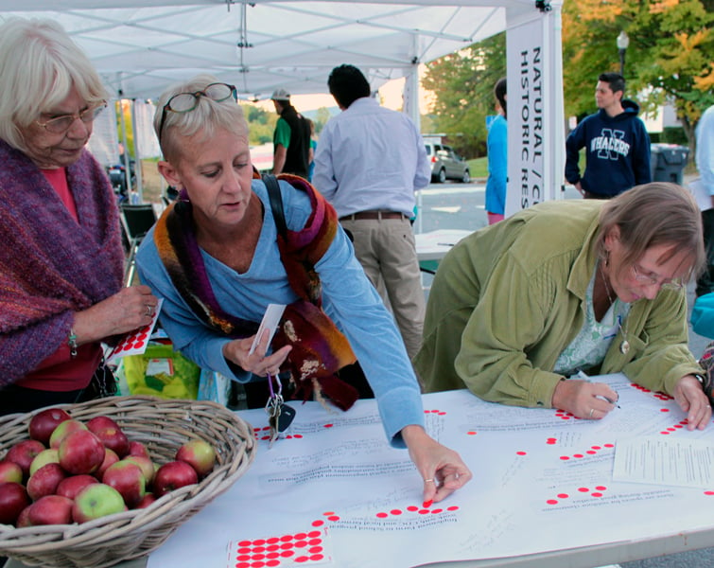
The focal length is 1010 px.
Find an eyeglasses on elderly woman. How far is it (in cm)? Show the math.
Position in the image: (194, 98)
Endpoints: (161, 114), (235, 86)
Size in pixels = √((235 - 161)² + (114 - 86)²) = 79 px
True size ≈ 13.9 cm
Distance = focal length × true size / size in pixels = 1010 × 13.9 / 79 = 177.7 cm
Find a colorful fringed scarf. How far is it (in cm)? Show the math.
Position in the image: (296, 317)
Endpoints: (171, 205), (357, 393)
Size in pixels = √((357 - 171)² + (393 - 205)²) = 264 px
True size ≈ 51.0 cm
Distance = focal length × true size / size in pixels = 1010 × 51.0 / 264 = 195.1 cm
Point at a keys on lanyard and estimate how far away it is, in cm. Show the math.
Position in the image: (278, 411)
Endpoints: (271, 375), (277, 438)
Size in pixels = √((277 - 271)² + (438 - 375)²) = 63 px
True size ≈ 12.2 cm
Distance = focal length × true size / size in pixels = 1010 × 12.2 / 63 = 195.6 cm
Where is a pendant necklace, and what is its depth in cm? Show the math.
Position in the image: (619, 317)
Endpoints: (600, 264), (626, 354)
Size in pixels = √((626 - 600)² + (354 - 264)²) = 94 px
True size ≈ 20.5 cm
Distance = focal length × true size / size in pixels = 1010 × 20.5 / 94 = 220.3 cm
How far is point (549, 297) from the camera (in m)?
2.048
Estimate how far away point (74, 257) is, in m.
1.901
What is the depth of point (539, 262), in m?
2.044
